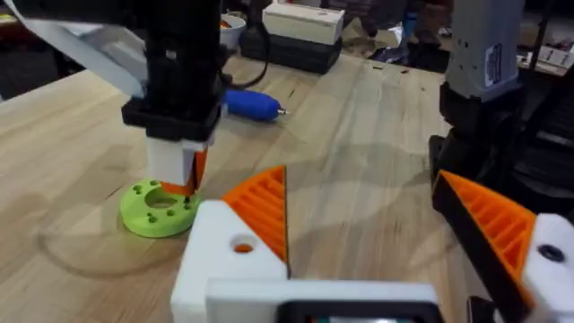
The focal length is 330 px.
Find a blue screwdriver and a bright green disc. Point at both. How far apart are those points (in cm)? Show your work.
Blue screwdriver: at (252, 104), depth ≈ 55.3 cm
Bright green disc: at (158, 215), depth ≈ 34.9 cm
Difference across the image ≈ 17.6 cm
Depth difference = 55.3 - 34.9 = 20.4 cm
Distance = √(difference across the image² + depth difference²) = √(17.6² + 20.4²) = 26.9 cm
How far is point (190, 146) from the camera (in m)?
0.27
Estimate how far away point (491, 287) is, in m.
0.17
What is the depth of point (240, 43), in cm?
83.2
